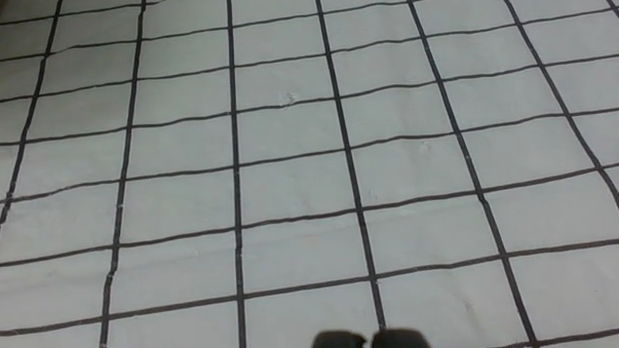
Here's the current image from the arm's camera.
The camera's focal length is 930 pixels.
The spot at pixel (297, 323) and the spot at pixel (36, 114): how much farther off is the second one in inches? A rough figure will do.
5 inches
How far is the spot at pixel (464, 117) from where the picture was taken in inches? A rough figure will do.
16 inches
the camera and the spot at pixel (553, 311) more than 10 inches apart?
yes
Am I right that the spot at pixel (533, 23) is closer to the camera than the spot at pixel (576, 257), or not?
no
